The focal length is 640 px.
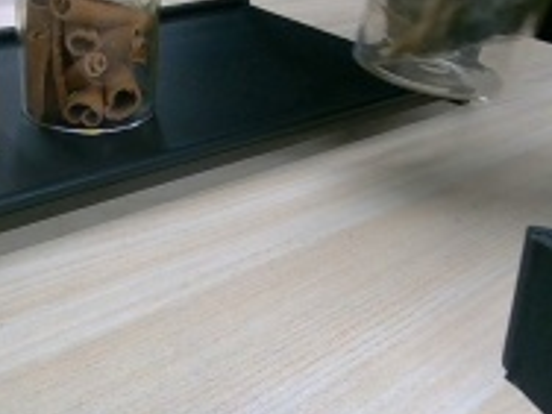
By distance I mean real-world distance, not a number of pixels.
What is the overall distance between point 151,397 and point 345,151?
8.00 inches

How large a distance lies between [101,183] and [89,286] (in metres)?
0.055

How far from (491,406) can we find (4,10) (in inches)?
19.02

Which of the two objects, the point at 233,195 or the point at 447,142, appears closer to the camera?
the point at 233,195

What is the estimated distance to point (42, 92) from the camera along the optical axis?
29.9cm

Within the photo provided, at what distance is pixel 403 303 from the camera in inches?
9.49

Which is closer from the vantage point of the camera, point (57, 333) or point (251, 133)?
point (57, 333)

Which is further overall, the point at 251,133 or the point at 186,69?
the point at 186,69

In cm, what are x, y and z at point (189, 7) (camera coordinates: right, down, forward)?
(-7.2, -16.4, 51.7)

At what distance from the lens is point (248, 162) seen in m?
0.322

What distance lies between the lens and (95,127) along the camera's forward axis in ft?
1.010

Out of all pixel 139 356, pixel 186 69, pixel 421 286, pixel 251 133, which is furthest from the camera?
pixel 186 69

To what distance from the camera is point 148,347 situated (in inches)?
7.77

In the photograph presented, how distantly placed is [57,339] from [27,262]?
4.3 centimetres

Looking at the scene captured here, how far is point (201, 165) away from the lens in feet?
1.014

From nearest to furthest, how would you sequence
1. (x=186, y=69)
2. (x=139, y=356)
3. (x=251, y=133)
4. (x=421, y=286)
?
(x=139, y=356) → (x=421, y=286) → (x=251, y=133) → (x=186, y=69)

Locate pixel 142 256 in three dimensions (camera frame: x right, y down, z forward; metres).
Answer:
(-0.051, 0.019, 0.239)

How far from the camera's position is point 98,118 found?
30.6cm

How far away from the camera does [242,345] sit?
0.206m

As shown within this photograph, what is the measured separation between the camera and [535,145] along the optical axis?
0.396 metres

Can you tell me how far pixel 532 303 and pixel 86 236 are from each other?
0.602 ft

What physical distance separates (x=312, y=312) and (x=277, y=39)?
1.037ft

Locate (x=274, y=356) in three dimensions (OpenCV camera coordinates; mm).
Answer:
(-1, 47, 205)
